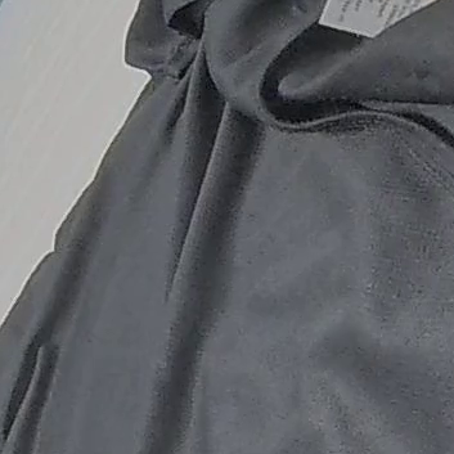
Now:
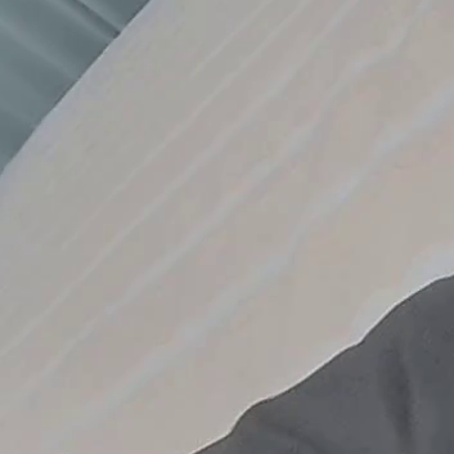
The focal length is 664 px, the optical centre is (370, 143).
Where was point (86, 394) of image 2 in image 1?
[76, 92]
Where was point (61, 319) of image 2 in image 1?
[53, 72]
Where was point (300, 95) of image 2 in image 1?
out of view
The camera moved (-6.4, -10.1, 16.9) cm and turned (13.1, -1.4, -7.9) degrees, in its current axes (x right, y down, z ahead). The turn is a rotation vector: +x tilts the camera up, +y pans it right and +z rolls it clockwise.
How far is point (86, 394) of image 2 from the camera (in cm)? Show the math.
Same point in image 1: (76, 92)
Lens distortion: too large to triangulate
Depth by eye: about 35.9 cm
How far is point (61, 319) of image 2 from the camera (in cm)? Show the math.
Same point in image 1: (53, 72)
Lens distortion: too large to triangulate
Depth by eye: about 46.7 cm
